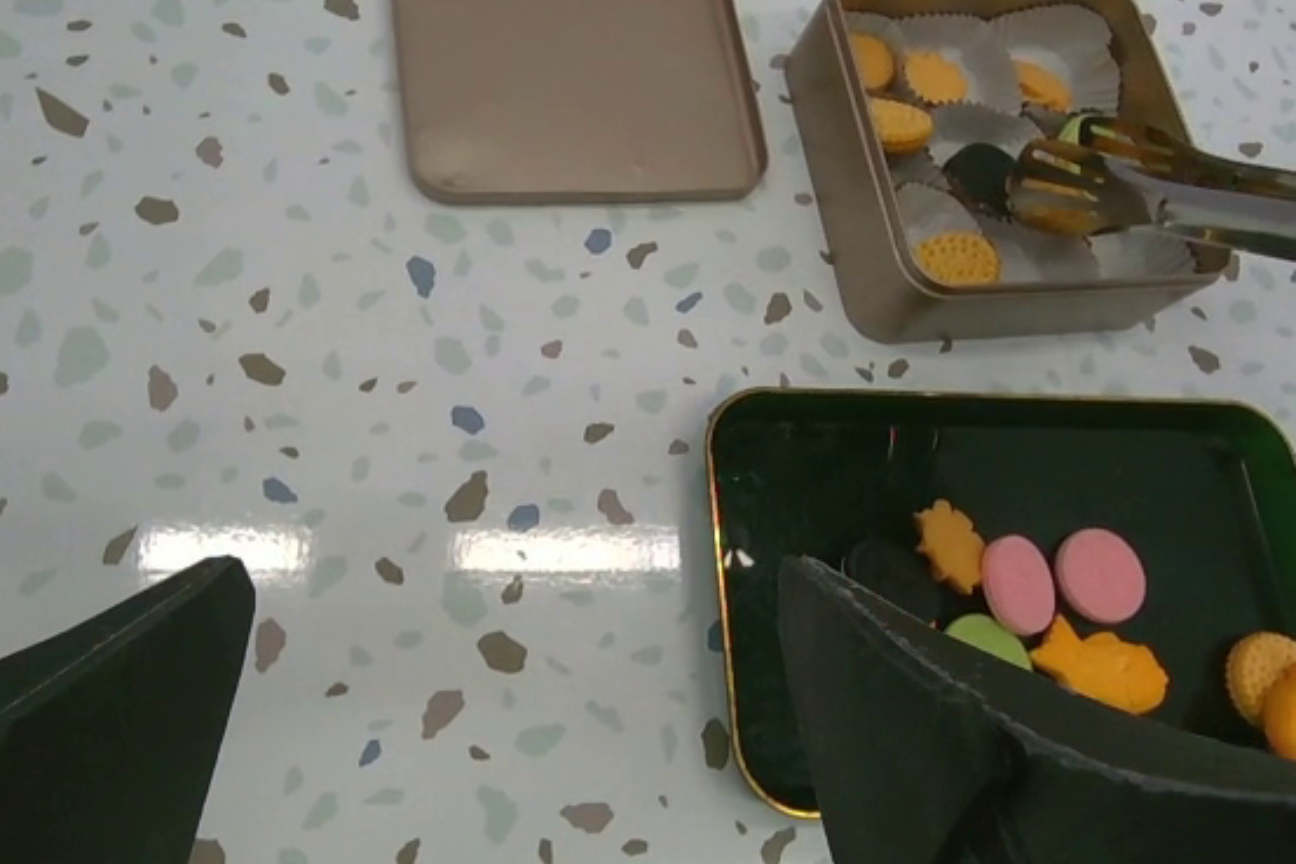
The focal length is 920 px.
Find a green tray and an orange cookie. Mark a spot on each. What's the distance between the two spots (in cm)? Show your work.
Green tray: pixel (814, 469), depth ~ 42.8 cm
Orange cookie: pixel (950, 539), depth ~ 40.9 cm
Gap in the image plane ~ 6.4 cm
Depth gap = 42.8 - 40.9 = 1.9 cm
Distance = sqrt(gap in the image plane**2 + depth gap**2) = sqrt(6.4**2 + 1.9**2) = 6.7 cm
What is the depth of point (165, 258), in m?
0.407
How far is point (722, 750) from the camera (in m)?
0.382
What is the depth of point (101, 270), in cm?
40.0
